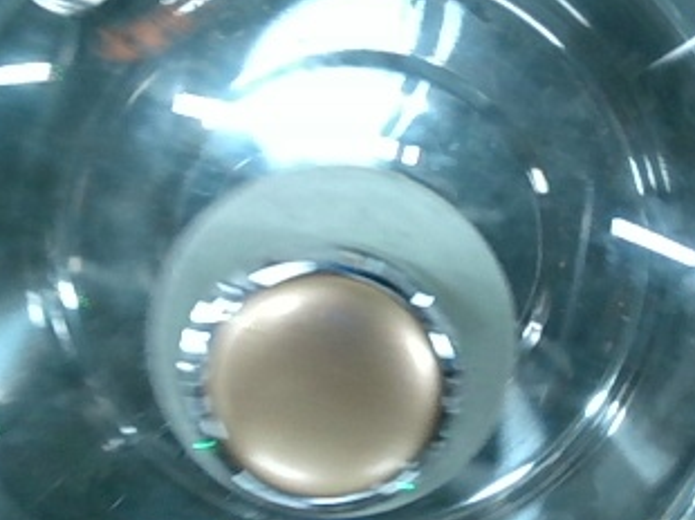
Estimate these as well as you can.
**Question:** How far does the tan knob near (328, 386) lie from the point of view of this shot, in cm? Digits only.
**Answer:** 14.2

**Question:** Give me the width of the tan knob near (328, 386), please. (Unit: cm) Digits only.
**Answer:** 3.7

